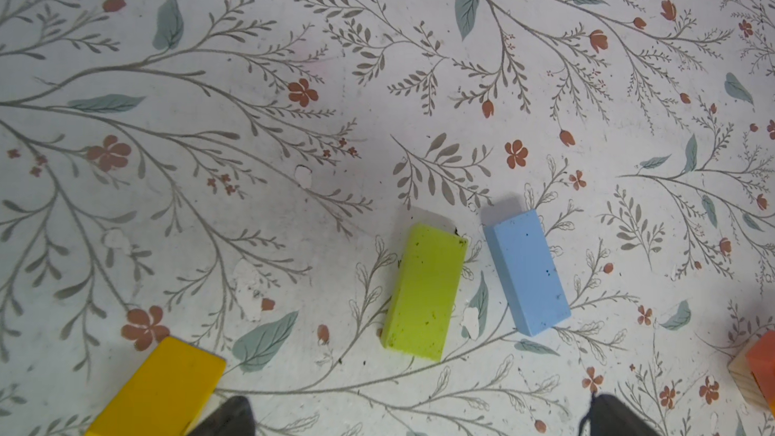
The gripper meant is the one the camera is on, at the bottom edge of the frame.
> Along the gripper's pointing direction, would the green block @ column 425, row 289 lie beyond a 19 centimetres advance? True or false?
False.
> Does the yellow block @ column 155, row 405 lie left or right of the jaws?
For the yellow block @ column 155, row 405, it's left.
> Work out how far left or right the green block @ column 425, row 289 is from the claw.
Something like 0.1 centimetres to the right.
